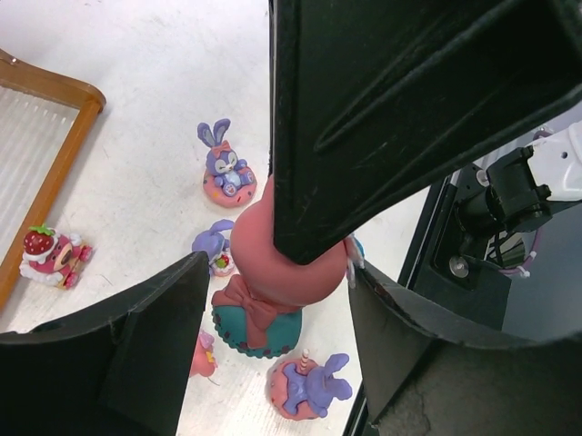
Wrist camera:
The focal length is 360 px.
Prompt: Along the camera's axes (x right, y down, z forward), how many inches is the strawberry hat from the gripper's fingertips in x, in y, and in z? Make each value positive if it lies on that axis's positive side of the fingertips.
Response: (-7.7, -0.1, 5.5)

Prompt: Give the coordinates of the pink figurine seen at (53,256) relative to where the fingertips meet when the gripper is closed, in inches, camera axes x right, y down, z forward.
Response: (-7.8, 0.5, 6.1)

